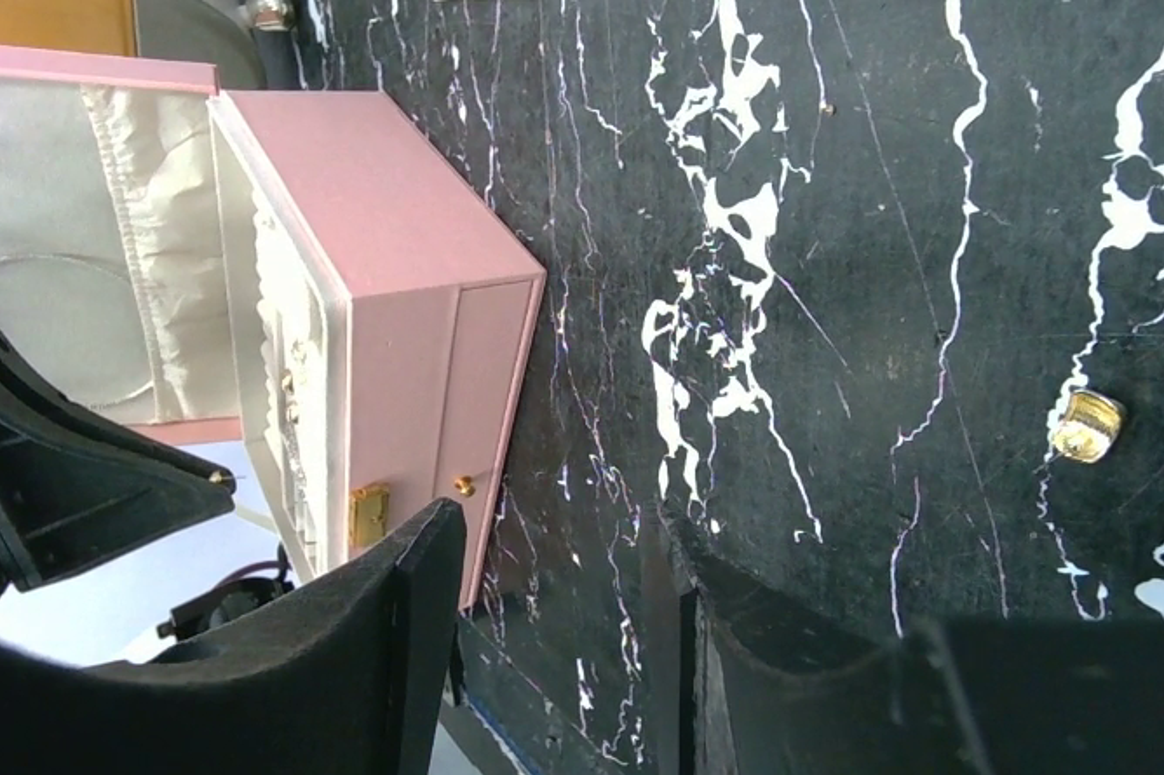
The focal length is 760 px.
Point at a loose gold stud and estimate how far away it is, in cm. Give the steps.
Position in the image: (1088, 425)
Edge pixels: (1070, 459), (1105, 396)
Apparent size = sqrt((1105 - 1070)^2 + (459 - 396)^2) = 72 px
Real size: about 1.3 cm
Distance = focal length * real size / apparent size = 760 * 1.3 / 72 = 13.7 cm
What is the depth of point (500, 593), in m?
0.408
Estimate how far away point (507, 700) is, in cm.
43.9
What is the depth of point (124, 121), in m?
0.352
